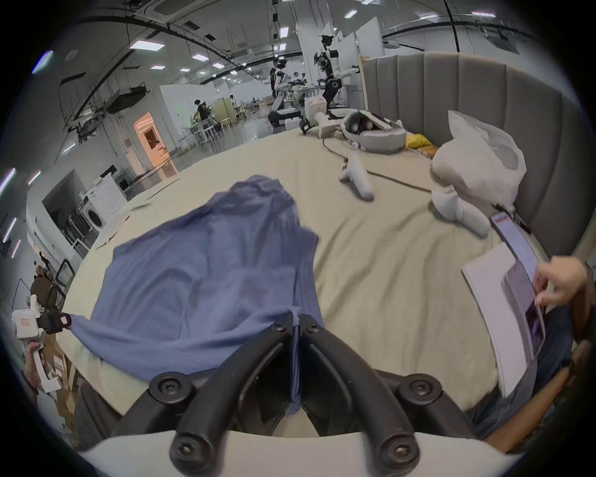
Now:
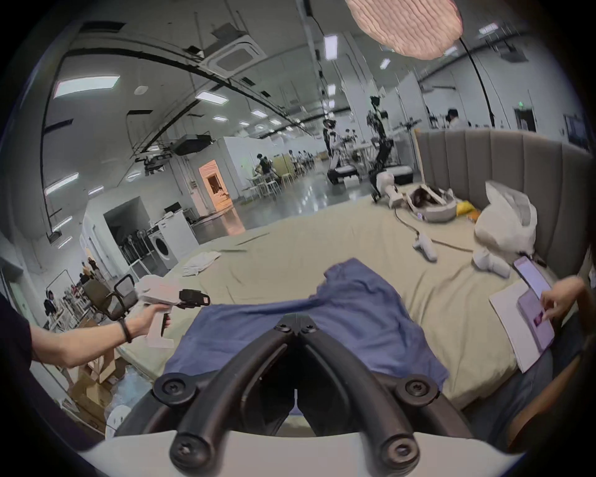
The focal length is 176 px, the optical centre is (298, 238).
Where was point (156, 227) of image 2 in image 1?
[86, 198]
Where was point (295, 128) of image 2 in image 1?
[240, 71]
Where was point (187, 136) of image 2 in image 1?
[120, 91]
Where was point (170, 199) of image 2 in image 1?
[106, 164]
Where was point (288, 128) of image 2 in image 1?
[232, 72]
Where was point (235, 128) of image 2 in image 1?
[175, 75]
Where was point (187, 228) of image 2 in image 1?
[118, 191]
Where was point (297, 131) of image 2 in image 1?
[243, 75]
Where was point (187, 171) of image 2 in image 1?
[121, 129]
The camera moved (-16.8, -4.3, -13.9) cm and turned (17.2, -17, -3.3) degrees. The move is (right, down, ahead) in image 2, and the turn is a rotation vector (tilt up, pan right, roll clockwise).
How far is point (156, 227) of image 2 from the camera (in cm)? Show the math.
In image 1: (86, 198)
Lens distortion: too large to triangulate
Depth by eye ~ 219.6 cm
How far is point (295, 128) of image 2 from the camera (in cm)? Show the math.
In image 1: (240, 71)
Lens distortion: too large to triangulate
Depth by eye ~ 685.1 cm
